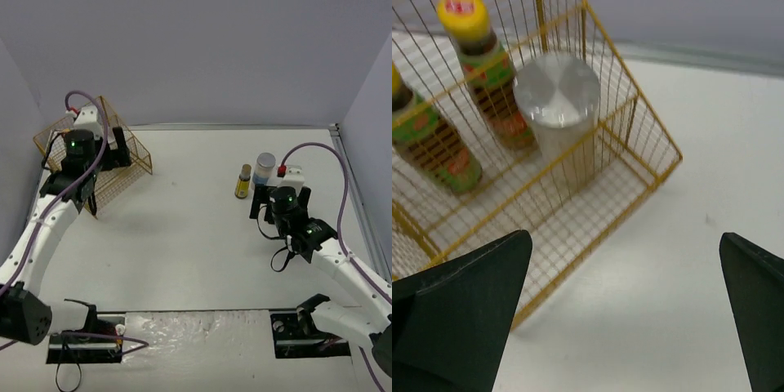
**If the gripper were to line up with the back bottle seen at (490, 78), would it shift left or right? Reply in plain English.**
Left, no doubt.

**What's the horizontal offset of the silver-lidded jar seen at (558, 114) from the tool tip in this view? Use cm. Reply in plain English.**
Estimate: 5.6 centimeters to the left.

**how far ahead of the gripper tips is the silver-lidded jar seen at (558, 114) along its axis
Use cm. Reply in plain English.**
About 12.7 centimeters.

